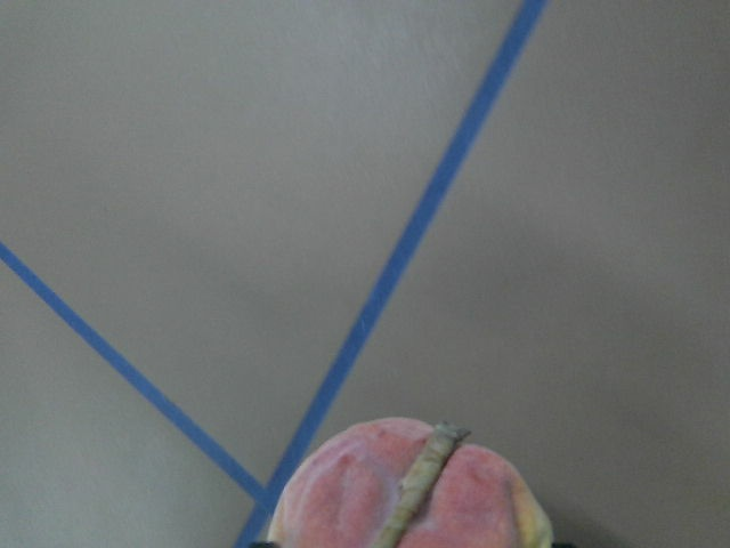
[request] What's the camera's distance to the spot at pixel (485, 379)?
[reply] 23.5cm, roughly.
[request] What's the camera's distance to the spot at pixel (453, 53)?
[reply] 24.2cm, roughly.
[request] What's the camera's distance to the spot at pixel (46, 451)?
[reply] 34.7cm, roughly.
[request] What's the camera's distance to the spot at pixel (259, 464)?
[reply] 28.1cm, roughly.
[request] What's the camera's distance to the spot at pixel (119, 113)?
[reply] 32.5cm, roughly.
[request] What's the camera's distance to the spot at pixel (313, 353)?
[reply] 26.9cm, roughly.
